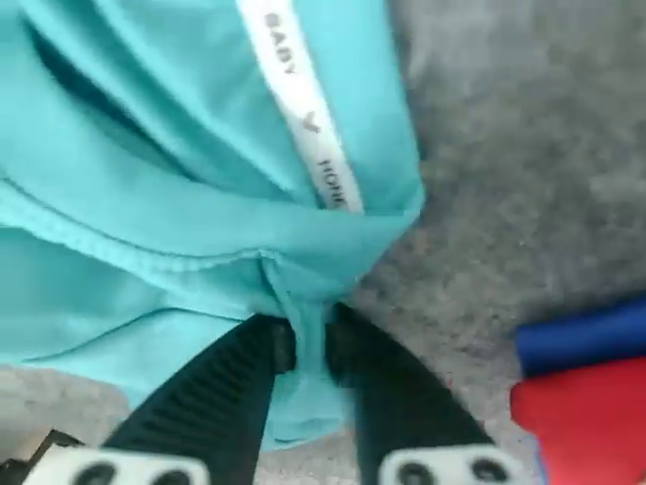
which nearer the spot at (160, 15) or the spot at (436, 178): the spot at (160, 15)
the spot at (188, 173) depth from viewpoint: 10.1 cm
farther target (the spot at (313, 325), the shirt at (151, 152)): the spot at (313, 325)
